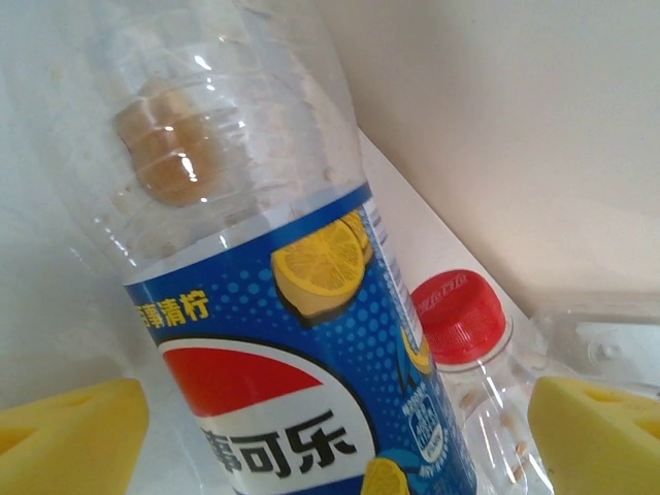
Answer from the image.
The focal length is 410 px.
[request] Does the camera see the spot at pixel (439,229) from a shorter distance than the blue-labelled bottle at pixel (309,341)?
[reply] no
